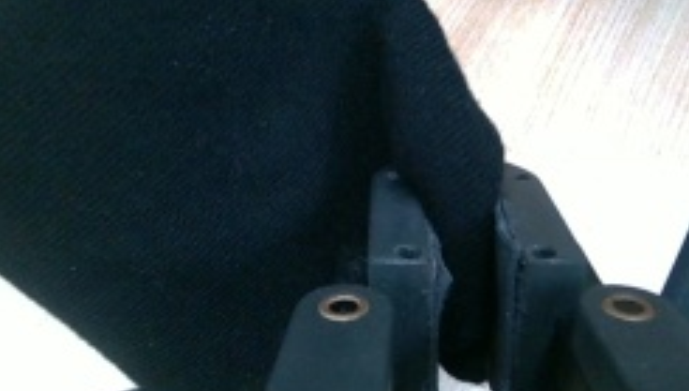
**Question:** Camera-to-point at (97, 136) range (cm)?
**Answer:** ~7.6 cm

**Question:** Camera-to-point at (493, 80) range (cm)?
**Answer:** ~15.5 cm

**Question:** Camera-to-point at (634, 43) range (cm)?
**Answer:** ~16.1 cm

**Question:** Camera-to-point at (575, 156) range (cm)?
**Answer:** ~15.2 cm

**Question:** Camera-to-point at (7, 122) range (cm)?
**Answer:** ~7.3 cm

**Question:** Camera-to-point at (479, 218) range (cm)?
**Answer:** ~8.2 cm

